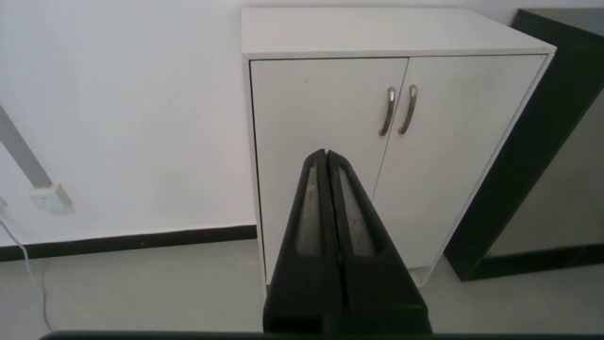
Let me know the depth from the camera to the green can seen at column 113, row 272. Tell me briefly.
I don't see any green can in this image.
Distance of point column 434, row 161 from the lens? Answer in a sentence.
The estimated depth of point column 434, row 161 from the camera is 61.3 centimetres.
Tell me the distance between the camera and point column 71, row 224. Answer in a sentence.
The distance from the camera to point column 71, row 224 is 93.9 centimetres.
